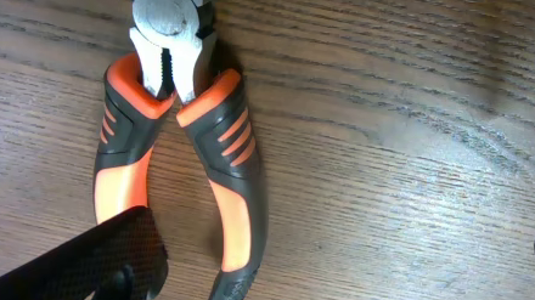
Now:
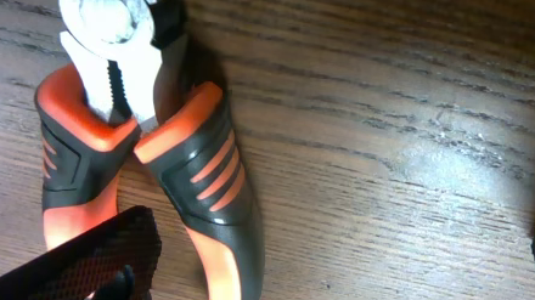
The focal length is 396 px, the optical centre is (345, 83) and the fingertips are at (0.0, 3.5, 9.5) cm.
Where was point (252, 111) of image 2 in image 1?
[262, 92]
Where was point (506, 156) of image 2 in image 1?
[454, 123]
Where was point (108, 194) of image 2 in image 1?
[146, 161]
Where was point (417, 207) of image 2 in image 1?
[389, 169]
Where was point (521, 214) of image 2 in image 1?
[469, 172]
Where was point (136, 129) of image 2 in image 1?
[176, 103]
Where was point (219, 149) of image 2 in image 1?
[238, 117]
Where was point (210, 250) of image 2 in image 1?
[228, 201]
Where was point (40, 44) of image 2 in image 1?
[100, 42]
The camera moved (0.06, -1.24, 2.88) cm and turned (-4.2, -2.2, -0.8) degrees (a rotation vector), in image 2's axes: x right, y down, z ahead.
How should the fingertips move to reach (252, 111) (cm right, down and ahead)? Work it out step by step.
In image 1: (262, 92)
Lens distortion: small
With the camera's turn undone = (262, 92) rotated by (4.2, 2.2, 0.8) degrees = (278, 62)
Parallax in y = 62 − 111 = -49 px
Pixels from centre = 62 − 83 = -21 px
Depth = (focal length × move down − pixels from centre × move ahead) ÷ parallax = (396 × (-1.24) − (-21) × 2.88) ÷ (-49) = (-491.04 − (-60.48)) ÷ (-49) = -430.56 ÷ (-49) = 8.8 cm
Right of the camera = (x − centre x) × depth ÷ focal length = (252 − 345) × 8.8 ÷ 396 = -2.1 cm
Down from the camera = (y − centre y) × depth ÷ focal length = (111 − 83) × 8.8 ÷ 396 = 0.6 cm
From the fingertips = (right, down, depth) − fingertips = (-2.1, 0.6, 8.8) − (0.0, 3.5, 9.5) = (-2.1, -2.9, -0.7) cm
Is that point where the fingertips would close? no
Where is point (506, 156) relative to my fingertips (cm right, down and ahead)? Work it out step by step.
In image 1: (454, 123)
Lens distortion: small
With the camera's turn undone = (454, 123) rotated by (4.2, 2.2, 0.8) degrees = (470, 96)
Parallax in y = 96 − 156 = -60 px
Pixels from centre = 96 − 83 = 13 px
Depth = (focal length × move down − pixels from centre × move ahead) ÷ parallax = (396 × (-1.24) − 13 × 2.88) ÷ (-60) = (-491.04 − 37.44) ÷ (-60) = -528.48 ÷ (-60) = 8.8 cm
Right of the camera = (x − centre x) × depth ÷ focal length = (506 − 345) × 8.8 ÷ 396 = 3.6 cm
Down from the camera = (y − centre y) × depth ÷ focal length = (156 − 83) × 8.8 ÷ 396 = 1.6 cm
From the fingertips = (right, down, depth) − fingertips = (3.6, 1.6, 8.8) − (0.0, 3.5, 9.5) = (3.6, -1.9, -0.7) cm
Is that point where the fingertips would close? no
